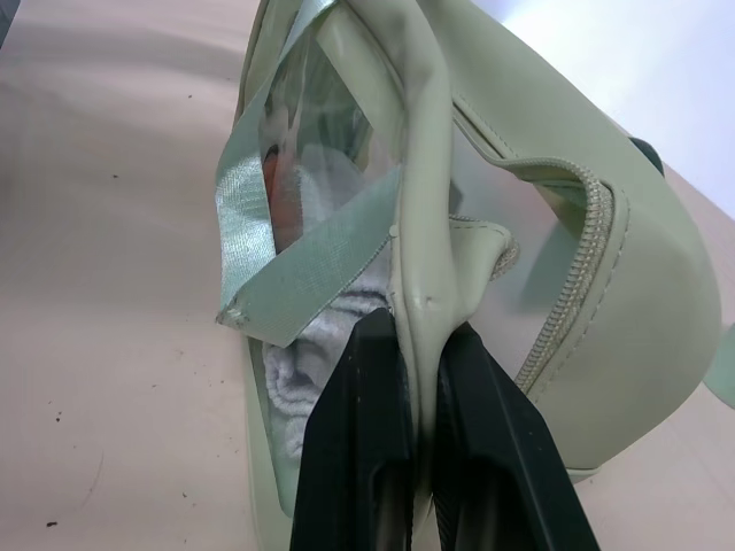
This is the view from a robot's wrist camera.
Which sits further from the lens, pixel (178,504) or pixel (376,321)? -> pixel (178,504)
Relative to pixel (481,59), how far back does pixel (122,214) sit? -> 4.5 inches
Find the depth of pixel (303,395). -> 6.7 inches
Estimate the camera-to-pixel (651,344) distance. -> 3.8 inches
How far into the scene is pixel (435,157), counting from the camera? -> 3.6 inches
